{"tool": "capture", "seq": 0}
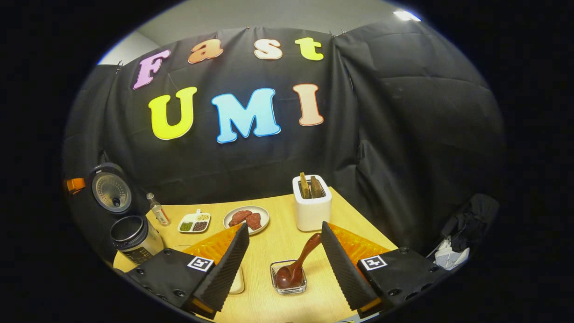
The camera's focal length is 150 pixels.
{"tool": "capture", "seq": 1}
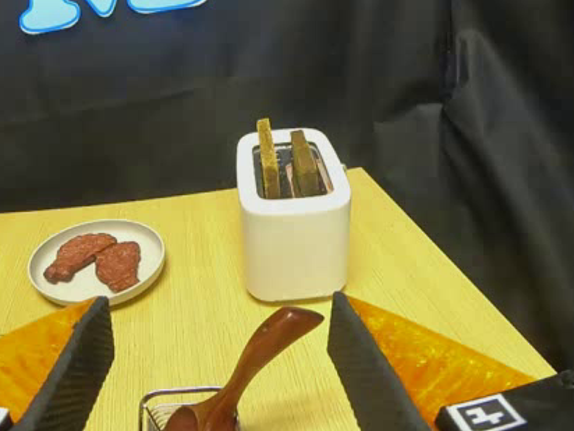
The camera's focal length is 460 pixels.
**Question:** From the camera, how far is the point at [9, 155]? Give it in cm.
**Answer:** 74.5 centimetres

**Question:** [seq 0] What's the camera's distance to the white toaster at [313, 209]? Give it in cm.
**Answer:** 45.7 centimetres

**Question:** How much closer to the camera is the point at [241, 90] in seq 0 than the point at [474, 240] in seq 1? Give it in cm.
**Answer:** 18.5 centimetres

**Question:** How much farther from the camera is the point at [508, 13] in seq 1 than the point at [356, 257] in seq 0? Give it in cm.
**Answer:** 71.9 centimetres

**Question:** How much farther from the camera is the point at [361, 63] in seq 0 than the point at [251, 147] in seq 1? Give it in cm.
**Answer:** 21.5 centimetres

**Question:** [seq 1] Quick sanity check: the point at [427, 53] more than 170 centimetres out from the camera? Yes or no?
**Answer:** no

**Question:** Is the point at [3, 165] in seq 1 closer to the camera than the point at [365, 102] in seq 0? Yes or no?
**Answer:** yes

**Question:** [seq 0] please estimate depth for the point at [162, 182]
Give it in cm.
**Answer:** 70.8 centimetres

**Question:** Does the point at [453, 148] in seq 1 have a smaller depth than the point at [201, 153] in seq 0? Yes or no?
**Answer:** no

